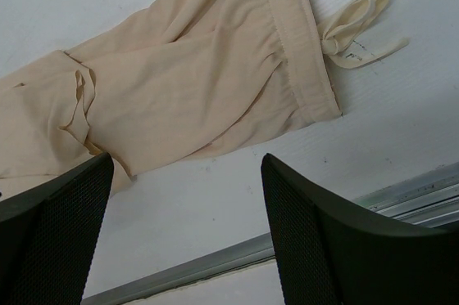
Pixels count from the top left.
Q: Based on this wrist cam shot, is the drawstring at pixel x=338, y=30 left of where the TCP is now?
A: Nope.
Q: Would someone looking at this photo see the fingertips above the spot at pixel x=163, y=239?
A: Yep.
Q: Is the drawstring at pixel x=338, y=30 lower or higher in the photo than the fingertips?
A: Higher.
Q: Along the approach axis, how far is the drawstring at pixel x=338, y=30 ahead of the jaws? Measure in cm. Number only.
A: 15.1
